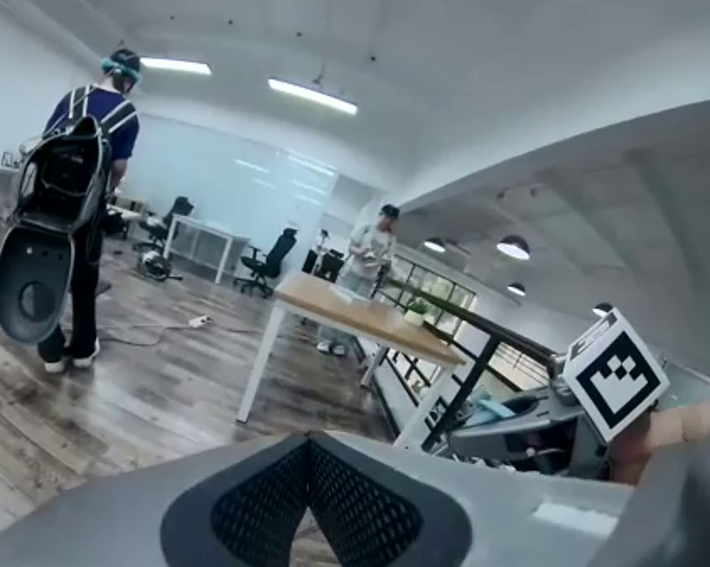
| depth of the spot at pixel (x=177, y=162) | 3.75 m |
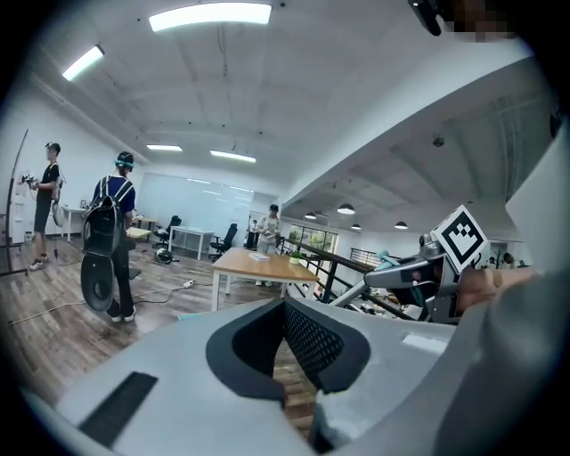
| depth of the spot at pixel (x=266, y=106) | 2.34 m |
